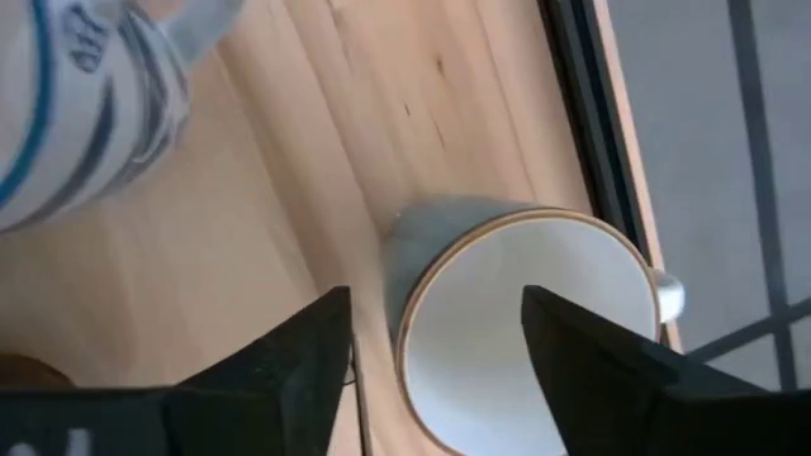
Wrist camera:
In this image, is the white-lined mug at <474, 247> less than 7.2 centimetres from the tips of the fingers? Yes
